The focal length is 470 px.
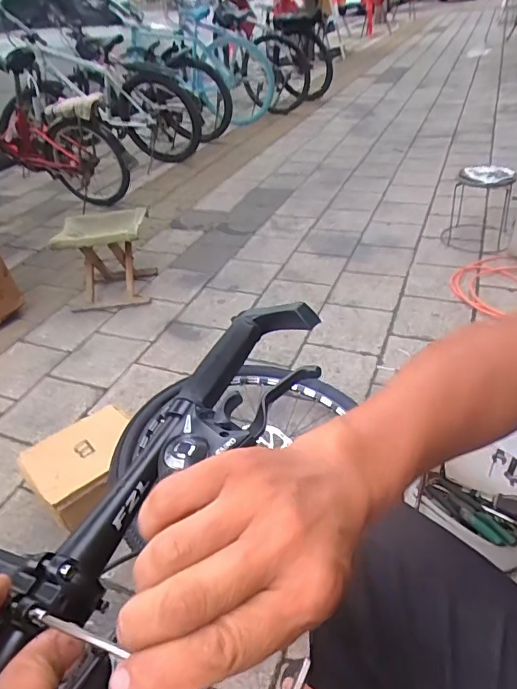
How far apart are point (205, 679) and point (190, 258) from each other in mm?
1914

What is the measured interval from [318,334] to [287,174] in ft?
4.795

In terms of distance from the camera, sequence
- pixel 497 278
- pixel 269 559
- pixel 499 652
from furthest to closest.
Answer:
pixel 497 278, pixel 499 652, pixel 269 559

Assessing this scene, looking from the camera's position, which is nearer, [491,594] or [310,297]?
[491,594]

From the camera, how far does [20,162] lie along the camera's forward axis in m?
2.471

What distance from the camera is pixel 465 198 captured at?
2153 mm

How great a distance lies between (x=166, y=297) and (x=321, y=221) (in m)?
0.846

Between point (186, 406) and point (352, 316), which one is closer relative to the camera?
point (186, 406)

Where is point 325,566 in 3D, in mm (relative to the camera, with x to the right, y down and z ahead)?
(30, 100, 211)

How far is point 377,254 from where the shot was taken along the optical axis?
1959 millimetres

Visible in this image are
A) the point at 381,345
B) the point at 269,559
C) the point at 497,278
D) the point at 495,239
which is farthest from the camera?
the point at 495,239

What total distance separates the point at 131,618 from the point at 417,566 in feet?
1.199

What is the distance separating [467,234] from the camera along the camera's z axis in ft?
6.700

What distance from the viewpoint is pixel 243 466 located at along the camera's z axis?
23.6 cm

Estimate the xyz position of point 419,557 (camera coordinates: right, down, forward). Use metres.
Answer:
(0.167, 0.220, 0.487)

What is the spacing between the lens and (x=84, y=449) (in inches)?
44.04

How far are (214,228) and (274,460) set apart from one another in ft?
6.767

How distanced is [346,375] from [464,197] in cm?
127.3

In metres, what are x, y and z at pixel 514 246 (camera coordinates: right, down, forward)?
(0.959, -0.368, 1.766)

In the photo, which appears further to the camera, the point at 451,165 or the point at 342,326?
the point at 451,165

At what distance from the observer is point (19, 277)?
80.15 inches

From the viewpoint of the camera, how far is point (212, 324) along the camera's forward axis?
63.44 inches

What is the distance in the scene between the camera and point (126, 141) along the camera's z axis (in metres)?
2.621
